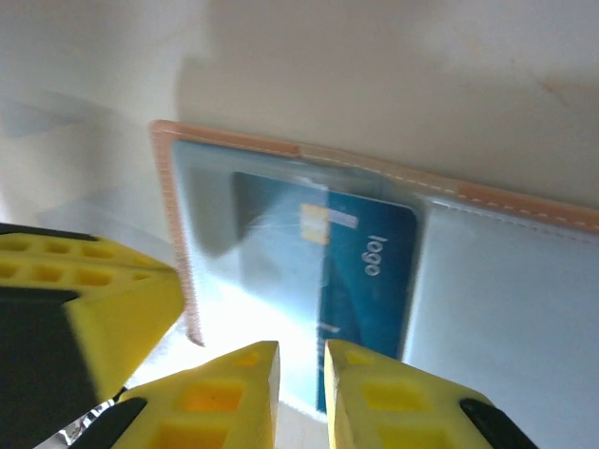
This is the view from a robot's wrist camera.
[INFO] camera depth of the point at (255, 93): 0.106 m.
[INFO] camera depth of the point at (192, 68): 0.115 m.
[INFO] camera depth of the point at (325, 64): 0.090 m.
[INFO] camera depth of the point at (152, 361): 0.228 m.
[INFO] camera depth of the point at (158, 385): 0.068 m.
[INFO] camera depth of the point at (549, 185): 0.075 m.
